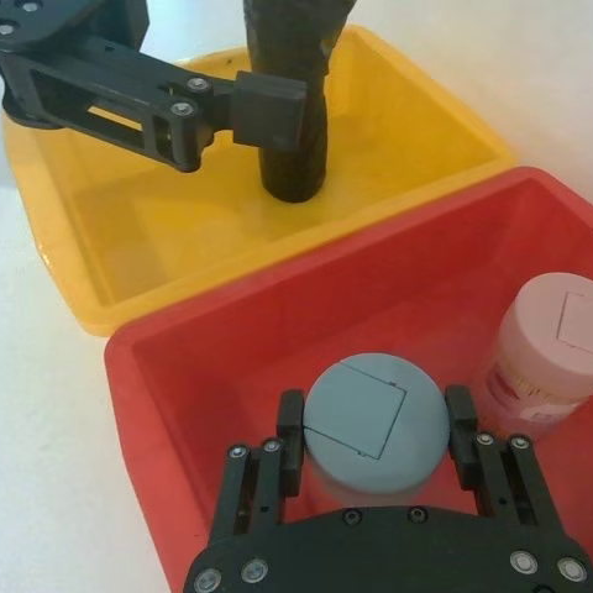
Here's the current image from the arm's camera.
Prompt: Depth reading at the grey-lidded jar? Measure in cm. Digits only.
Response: 16.3

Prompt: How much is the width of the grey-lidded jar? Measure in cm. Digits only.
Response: 4.8

